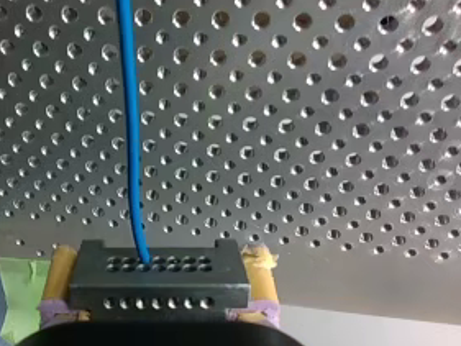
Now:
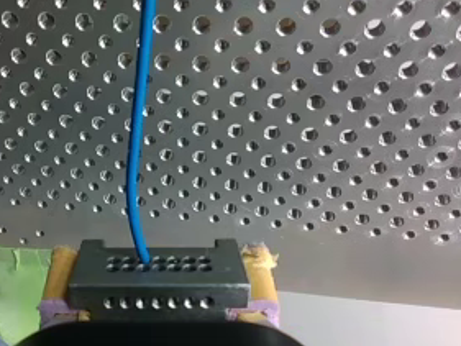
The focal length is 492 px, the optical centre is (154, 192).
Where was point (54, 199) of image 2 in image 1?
[73, 213]
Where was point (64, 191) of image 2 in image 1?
[82, 206]
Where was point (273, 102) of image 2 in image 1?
[283, 127]
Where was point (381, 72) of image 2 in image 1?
[384, 102]
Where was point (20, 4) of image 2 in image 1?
[50, 33]
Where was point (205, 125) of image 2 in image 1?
[219, 147]
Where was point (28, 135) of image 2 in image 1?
[51, 153]
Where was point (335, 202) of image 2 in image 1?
[341, 221]
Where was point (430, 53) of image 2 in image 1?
[430, 85]
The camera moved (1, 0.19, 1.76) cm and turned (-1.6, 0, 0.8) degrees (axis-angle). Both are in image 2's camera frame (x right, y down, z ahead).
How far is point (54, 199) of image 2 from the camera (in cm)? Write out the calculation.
Same point in image 1: (73, 213)
Lens distortion: small
Corrected for the turn = (73, 213) rotated by (1.6, 0, -0.8) degrees = (73, 200)
Disparity in x = 73 - 54 = 19 px
Pixels from centre = 73 - 154 = -81 px
Depth = (focal length · move right - pixels from centre · move ahead) / disparity = (492 · 1 - (-81) · 1.76) / 19 = (492 - (-142.56)) / 19 = 634.56 / 19 = 33.4 cm
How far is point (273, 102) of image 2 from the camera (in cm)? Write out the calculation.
Same point in image 1: (283, 127)
Lens distortion: small
Corrected for the turn = (283, 127) rotated by (1.6, 0, -0.8) degrees = (283, 111)
Disparity in x = 283 - 273 = 10 px
Pixels from centre = 283 - 154 = 129 px
Depth = (focal length · move right - pixels from centre · move ahead) / disparity = (492 · 1 - 129 · 1.76) / 10 = (492 - 227.04) / 10 = 264.96 / 10 = 26.5 cm
